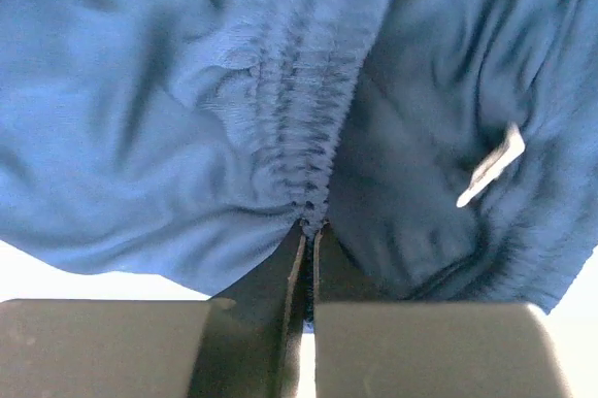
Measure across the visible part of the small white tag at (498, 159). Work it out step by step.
True span ≈ 4.1 cm
Endpoints: (461, 207), (520, 133)
Span in pixels = √((520 − 461)² + (207 − 133)²) = 95 px
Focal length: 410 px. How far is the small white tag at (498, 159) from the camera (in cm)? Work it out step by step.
Distance = focal length × true span ÷ span in pixels = 410 × 4.1 ÷ 95 = 17.7 cm
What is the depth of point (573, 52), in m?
0.161
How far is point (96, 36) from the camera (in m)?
0.177
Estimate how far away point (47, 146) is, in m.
0.193
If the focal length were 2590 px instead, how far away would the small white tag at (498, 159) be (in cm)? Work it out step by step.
Distance = focal length × true span ÷ span in pixels = 2590 × 4.1 ÷ 95 = 111.8 cm
